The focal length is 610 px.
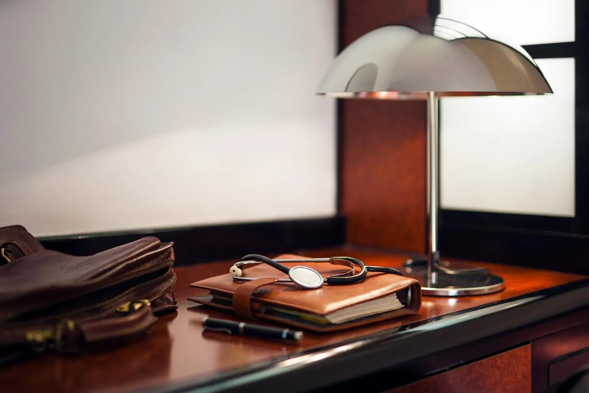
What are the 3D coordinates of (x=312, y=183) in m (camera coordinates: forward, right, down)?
(1.69, 0.05, -0.04)

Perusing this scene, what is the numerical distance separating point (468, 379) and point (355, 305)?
0.23 metres

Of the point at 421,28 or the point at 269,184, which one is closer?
the point at 421,28

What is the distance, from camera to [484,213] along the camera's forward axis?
58.6 inches

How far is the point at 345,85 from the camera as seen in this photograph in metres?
1.09

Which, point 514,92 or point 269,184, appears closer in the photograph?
point 514,92

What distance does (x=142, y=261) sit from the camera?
89 cm

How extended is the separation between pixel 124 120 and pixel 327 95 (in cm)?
46

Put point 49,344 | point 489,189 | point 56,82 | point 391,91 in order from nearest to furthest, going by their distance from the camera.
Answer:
point 49,344, point 391,91, point 56,82, point 489,189

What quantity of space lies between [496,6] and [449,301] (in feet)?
2.51

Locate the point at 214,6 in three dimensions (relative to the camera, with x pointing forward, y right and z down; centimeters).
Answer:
(147, -19, -46)

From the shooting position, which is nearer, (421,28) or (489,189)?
(421,28)

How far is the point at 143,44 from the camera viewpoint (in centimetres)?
136

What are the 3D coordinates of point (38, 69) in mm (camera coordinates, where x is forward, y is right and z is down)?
(1213, -511, -253)

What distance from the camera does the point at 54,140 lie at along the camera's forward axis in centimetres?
124

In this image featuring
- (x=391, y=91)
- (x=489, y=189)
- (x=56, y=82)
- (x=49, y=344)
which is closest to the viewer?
(x=49, y=344)

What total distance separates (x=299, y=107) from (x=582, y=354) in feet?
2.97

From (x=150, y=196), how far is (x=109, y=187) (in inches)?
3.8

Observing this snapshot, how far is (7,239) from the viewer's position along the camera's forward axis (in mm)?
986

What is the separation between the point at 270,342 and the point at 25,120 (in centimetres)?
72

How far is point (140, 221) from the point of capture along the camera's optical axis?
54.1 inches

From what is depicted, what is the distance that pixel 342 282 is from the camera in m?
0.94

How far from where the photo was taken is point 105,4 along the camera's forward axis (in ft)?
4.25
